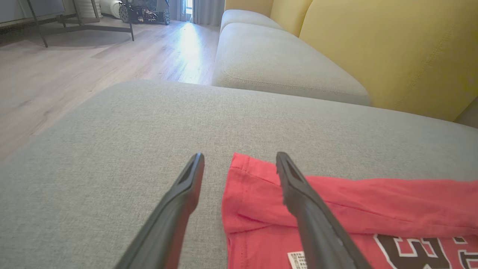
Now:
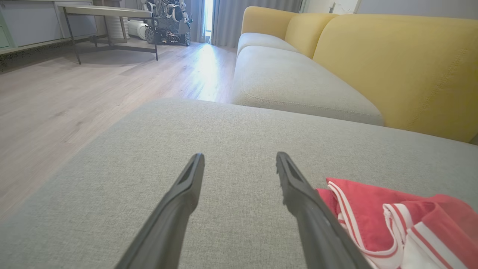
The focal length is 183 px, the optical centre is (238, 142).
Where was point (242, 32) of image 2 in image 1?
[225, 9]
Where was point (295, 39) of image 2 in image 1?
[281, 16]
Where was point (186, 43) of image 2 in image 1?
[166, 22]
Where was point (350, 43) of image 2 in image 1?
[337, 19]
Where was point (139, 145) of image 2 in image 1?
[91, 137]
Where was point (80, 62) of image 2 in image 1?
[46, 45]
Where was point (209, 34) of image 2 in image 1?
[190, 12]
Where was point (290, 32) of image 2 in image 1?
[276, 9]
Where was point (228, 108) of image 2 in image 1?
[203, 90]
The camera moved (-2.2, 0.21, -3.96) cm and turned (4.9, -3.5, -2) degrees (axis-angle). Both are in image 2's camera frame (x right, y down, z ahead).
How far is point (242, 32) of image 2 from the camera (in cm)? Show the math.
In image 1: (225, 9)
Lens distortion: small
With the camera's turn undone = (225, 9) rotated by (-4.9, 3.5, 2) degrees = (241, 32)
Parallax in x = 241 - 242 = -1 px, too small to triangulate
Depth ≈ 267.2 cm
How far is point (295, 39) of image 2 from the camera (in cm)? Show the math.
In image 1: (281, 16)
Lens distortion: small
With the camera's turn undone = (281, 16) rotated by (-4.9, 3.5, 2) degrees = (294, 38)
Parallax in x = 294 - 295 = -1 px, too small to triangulate
Depth ≈ 202.5 cm
